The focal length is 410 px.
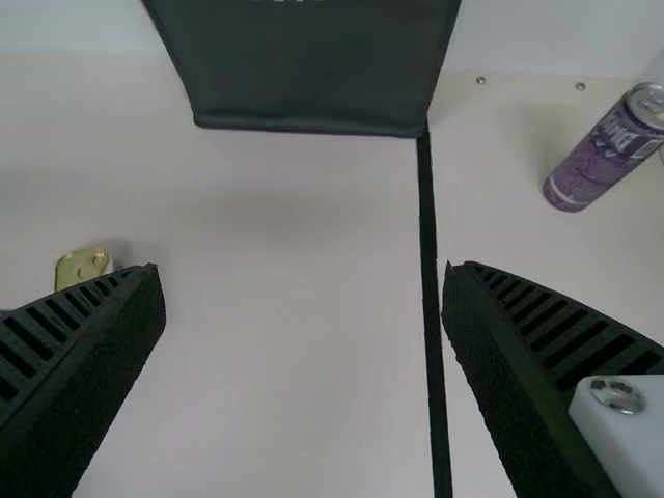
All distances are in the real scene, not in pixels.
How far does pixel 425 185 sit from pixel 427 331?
7.15 inches

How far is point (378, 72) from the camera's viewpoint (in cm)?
44.5

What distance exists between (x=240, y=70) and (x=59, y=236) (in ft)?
0.925

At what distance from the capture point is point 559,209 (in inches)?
19.19

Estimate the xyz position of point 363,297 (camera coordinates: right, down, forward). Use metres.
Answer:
(0.033, 0.053, 0.445)

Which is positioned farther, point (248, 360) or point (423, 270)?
point (423, 270)

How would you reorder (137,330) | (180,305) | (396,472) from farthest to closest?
(180,305)
(396,472)
(137,330)

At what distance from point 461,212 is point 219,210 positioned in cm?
28.9

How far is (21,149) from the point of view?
0.513 m

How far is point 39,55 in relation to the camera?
57.7 centimetres

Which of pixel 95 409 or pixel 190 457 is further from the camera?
pixel 190 457

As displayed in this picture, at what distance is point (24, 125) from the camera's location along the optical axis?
529mm

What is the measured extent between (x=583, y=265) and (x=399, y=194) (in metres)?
0.226

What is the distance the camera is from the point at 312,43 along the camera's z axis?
1.358 ft

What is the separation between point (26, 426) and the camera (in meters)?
0.062

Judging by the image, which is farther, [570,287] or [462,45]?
[462,45]

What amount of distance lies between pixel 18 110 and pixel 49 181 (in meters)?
0.131

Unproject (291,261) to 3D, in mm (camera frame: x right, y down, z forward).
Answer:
(-47, 15, 460)

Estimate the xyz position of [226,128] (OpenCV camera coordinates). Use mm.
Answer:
(-138, -156, 528)

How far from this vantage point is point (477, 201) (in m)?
0.495

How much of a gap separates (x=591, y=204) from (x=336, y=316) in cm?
34.5

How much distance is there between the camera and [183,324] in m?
0.429

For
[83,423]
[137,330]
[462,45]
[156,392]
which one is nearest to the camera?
[83,423]
